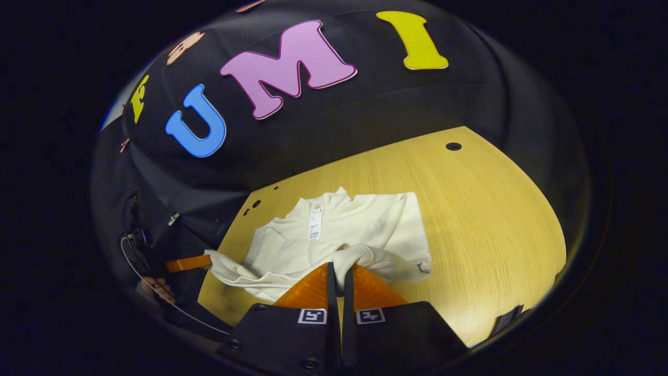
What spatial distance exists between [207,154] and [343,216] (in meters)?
0.619

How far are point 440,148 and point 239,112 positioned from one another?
2.266ft

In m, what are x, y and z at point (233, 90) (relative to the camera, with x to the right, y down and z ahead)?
(-0.328, -0.373, 0.368)

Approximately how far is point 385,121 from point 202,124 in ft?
2.222

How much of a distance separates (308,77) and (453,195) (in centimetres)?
52.2

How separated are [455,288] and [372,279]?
20.8 cm

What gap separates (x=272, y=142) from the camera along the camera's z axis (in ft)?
1.845

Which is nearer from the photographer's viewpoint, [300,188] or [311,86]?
[311,86]

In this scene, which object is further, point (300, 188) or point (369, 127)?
point (300, 188)

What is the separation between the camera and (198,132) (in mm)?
440

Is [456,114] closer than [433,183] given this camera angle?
No

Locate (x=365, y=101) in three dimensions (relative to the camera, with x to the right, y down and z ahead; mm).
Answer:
(95, -326, 453)

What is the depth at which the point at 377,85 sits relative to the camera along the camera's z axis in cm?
40.4

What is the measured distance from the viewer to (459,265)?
20.1cm

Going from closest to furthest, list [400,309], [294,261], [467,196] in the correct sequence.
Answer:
[400,309] → [467,196] → [294,261]

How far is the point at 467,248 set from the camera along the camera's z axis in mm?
215

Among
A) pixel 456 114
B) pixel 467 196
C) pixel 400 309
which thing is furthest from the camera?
pixel 456 114

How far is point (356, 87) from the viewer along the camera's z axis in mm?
411

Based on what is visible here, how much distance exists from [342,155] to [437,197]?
0.409 m

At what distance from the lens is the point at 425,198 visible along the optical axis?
0.356 meters

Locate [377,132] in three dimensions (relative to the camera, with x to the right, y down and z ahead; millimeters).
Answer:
(152, -245, 562)

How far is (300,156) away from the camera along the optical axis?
0.630m

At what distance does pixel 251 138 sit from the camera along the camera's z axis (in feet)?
1.754
